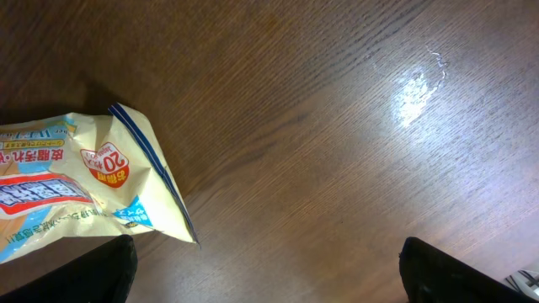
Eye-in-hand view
What is the current distance between the fingertips and the yellow snack bag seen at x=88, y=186? about 0.16 m
